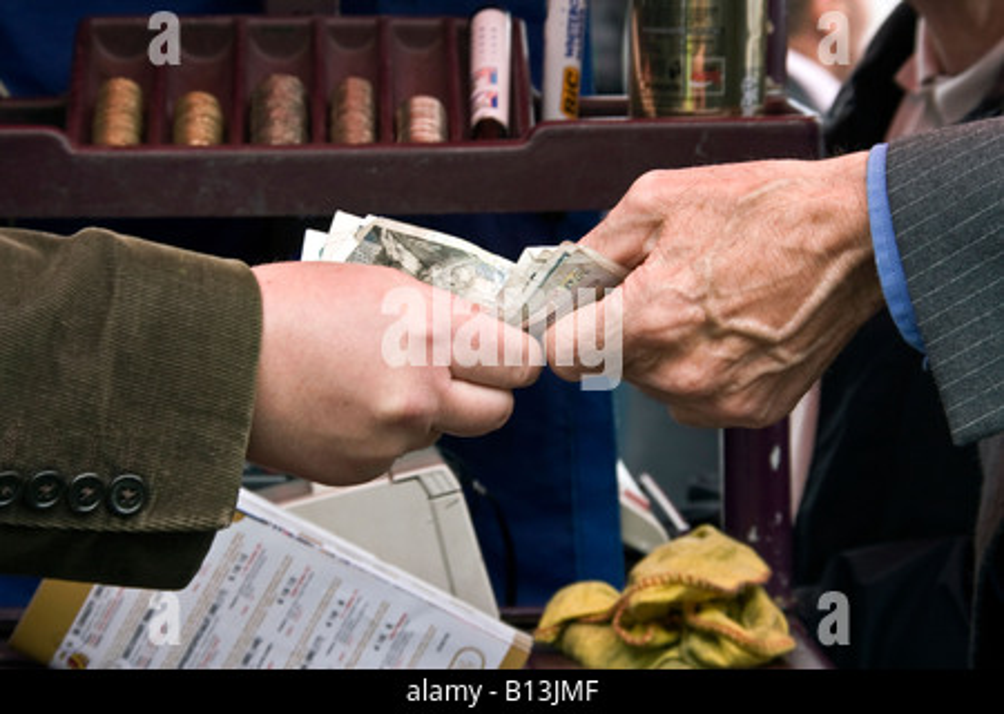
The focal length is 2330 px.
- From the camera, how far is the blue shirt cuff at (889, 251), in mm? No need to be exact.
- 906 millimeters from the camera.
